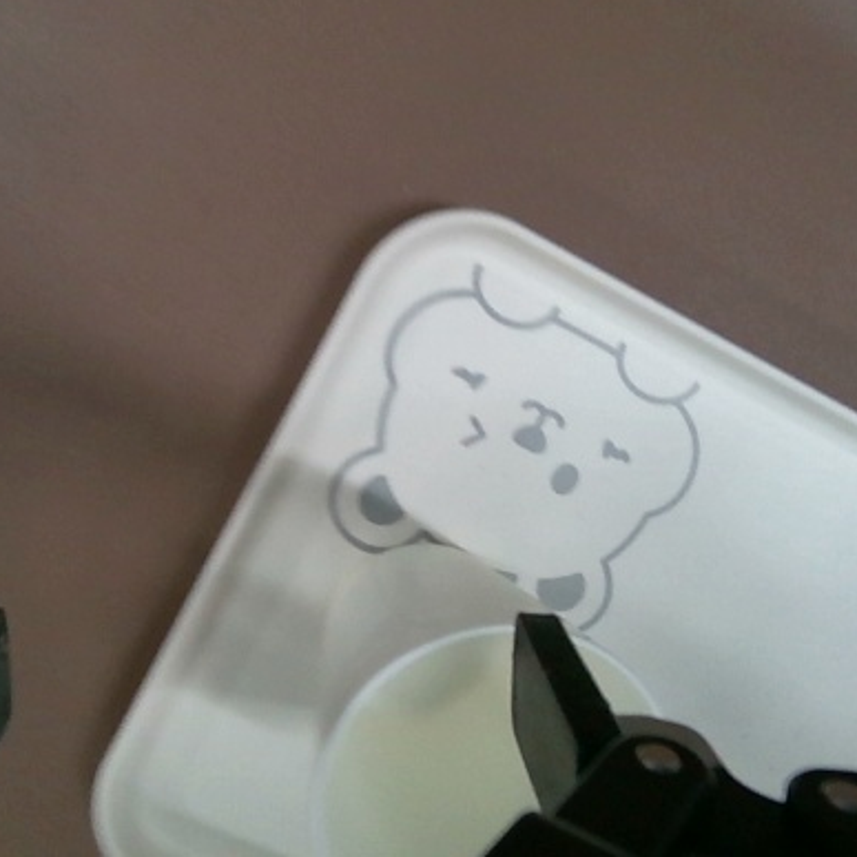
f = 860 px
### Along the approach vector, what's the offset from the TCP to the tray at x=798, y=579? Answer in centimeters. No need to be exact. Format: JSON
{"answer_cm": 10}

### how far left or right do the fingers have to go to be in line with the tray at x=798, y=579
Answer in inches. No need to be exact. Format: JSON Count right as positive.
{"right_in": 6}

